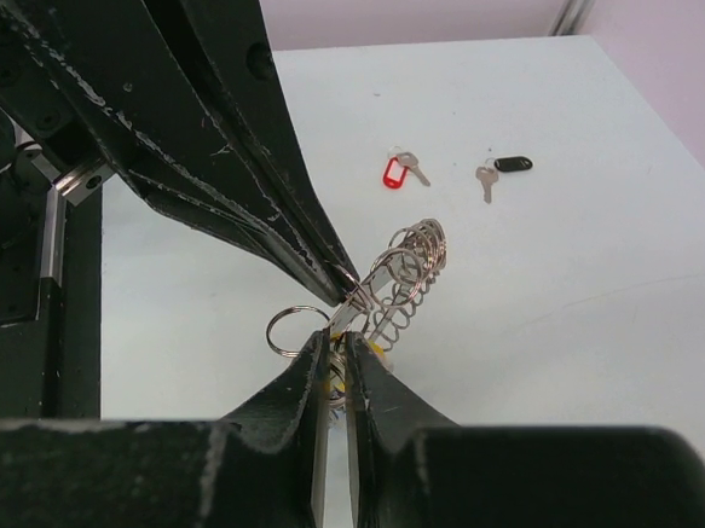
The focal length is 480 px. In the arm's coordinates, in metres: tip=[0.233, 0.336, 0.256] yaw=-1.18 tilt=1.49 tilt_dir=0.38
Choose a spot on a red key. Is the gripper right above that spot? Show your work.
Red key: pixel (396, 173)
Where the gripper would land: (306, 497)
Gap right in the picture ≈ 0.085 m
Gap up in the picture ≈ 0.332 m
Picture right, in the arm's axes = (cos(yaw), sin(yaw)) = (cos(-1.18), sin(-1.18)) = (0.381, -0.925)
Picture up, in the arm's axes = (-sin(yaw), cos(yaw)) = (0.925, 0.381)
Move = gap right * picture right + gap up * picture up = 0.085 * (0.381, -0.925) + 0.332 * (0.925, 0.381) = (0.339, 0.048) m
Target = tip + move = (0.233, 0.336) + (0.339, 0.048) = (0.572, 0.384) m
Length of the move = sqrt(0.339^2 + 0.048^2) = 0.342 m
Lined up (within 0.02 m)? 0.342 >= 0.02, so no
